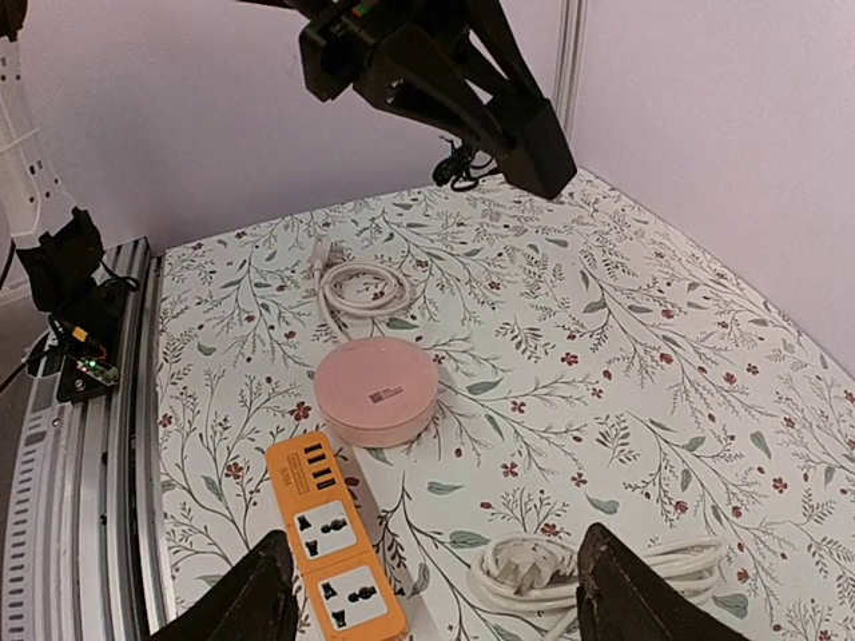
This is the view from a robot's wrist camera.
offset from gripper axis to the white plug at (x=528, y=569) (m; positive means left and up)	(-0.058, -0.148)
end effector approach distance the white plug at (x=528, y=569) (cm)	9.1
